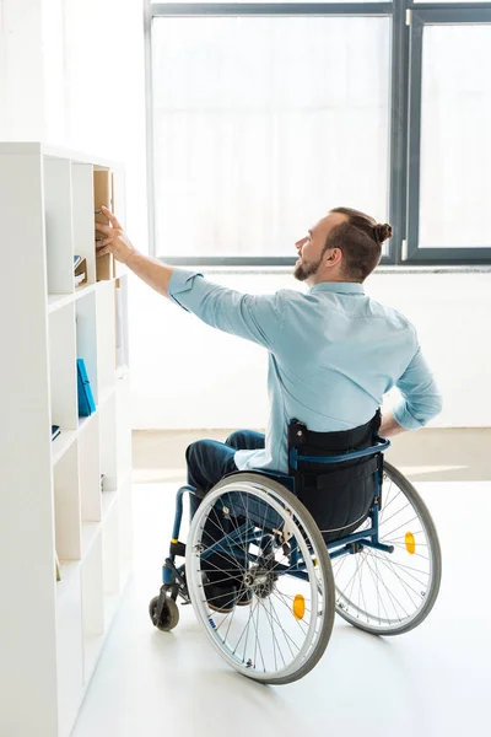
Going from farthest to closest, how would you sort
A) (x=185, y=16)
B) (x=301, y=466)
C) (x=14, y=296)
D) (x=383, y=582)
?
1. (x=185, y=16)
2. (x=383, y=582)
3. (x=301, y=466)
4. (x=14, y=296)

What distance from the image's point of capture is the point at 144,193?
5281 millimetres

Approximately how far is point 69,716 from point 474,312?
383 centimetres

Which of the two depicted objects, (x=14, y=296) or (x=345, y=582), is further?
(x=345, y=582)

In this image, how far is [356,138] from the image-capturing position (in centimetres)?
536

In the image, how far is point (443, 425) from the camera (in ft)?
18.3

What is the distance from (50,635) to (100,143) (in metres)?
3.55

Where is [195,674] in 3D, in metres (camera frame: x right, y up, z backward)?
(-0.13, -0.79, -2.50)

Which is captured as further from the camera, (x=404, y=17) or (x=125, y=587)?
(x=404, y=17)

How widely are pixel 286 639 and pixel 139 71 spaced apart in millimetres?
3549

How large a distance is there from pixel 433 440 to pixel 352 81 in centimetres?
202

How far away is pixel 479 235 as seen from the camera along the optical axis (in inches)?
217

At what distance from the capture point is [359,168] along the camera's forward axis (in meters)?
5.39

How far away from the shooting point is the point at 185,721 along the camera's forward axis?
7.47ft

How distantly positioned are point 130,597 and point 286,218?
295cm

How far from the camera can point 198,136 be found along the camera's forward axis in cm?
530

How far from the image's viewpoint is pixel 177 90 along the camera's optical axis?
5.27 metres

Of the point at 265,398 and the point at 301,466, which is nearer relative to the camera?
the point at 301,466

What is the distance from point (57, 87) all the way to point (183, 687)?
334cm

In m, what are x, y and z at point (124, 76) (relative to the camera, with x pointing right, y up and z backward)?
(-0.64, 1.54, -5.12)

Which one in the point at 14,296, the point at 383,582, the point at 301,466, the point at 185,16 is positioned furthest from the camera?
the point at 185,16

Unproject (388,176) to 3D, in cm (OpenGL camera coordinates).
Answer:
(80, 107, -539)

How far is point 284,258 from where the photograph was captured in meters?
5.46
